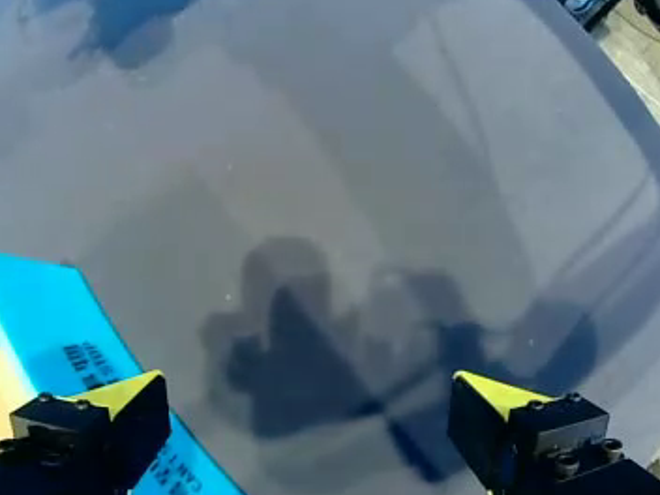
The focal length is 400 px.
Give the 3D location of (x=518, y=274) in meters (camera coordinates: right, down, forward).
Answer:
(0.174, 0.026, 0.338)

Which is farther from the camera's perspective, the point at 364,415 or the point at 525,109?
the point at 525,109

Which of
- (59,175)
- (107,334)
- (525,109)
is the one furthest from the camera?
(525,109)

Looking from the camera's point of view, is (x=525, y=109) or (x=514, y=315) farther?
(x=525, y=109)

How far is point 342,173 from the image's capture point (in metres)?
0.337

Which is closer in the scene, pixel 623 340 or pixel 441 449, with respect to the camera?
pixel 441 449

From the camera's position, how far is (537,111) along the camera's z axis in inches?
14.25

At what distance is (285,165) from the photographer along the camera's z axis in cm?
33.5

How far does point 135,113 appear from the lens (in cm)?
33.2

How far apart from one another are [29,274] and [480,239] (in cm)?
37.2

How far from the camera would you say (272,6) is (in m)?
0.357

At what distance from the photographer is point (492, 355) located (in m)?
0.326

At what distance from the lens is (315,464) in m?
0.304

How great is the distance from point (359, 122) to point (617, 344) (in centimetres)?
35.9

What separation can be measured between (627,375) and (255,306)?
0.405 m

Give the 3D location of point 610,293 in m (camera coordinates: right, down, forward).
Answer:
(0.298, 0.052, 0.343)

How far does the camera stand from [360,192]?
0.336 meters

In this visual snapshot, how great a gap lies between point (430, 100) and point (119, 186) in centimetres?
30.3

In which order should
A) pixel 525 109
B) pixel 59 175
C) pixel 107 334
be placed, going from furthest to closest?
pixel 525 109 > pixel 59 175 > pixel 107 334

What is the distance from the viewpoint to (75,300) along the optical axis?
0.274 metres

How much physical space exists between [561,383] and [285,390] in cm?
26.5

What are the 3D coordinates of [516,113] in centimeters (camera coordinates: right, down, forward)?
(19.3, -13.5, 35.9)

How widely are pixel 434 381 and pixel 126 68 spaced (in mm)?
421
